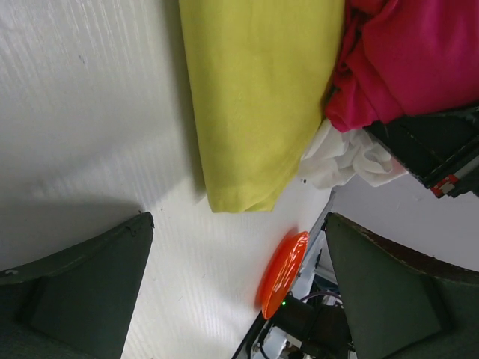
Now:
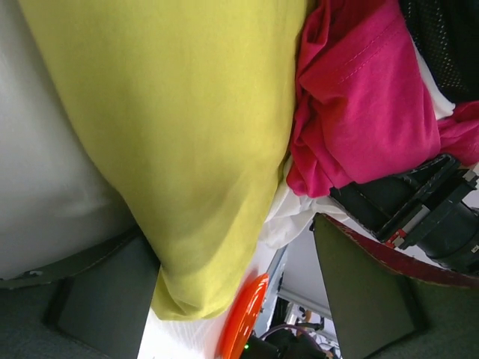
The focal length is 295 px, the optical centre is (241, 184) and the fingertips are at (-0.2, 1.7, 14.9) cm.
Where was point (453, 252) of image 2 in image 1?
out of view
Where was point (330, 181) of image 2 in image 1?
[374, 111]
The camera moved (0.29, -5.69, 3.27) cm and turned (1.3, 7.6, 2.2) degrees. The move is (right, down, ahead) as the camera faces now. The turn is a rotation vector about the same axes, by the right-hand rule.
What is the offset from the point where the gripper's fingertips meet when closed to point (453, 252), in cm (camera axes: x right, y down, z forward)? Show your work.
Match in image 1: out of view, so can't triangulate
Depth ≈ 26.4 cm
Right of the camera ≈ 19.3 cm
Down from the camera ≈ 6.2 cm
Offset = (right, down, depth) - fingertips = (19.3, 6.2, 26.4) - (-0.2, 1.7, 14.9) = (19.5, 4.5, 11.5) cm
Would closing now pinch that exact spot? no
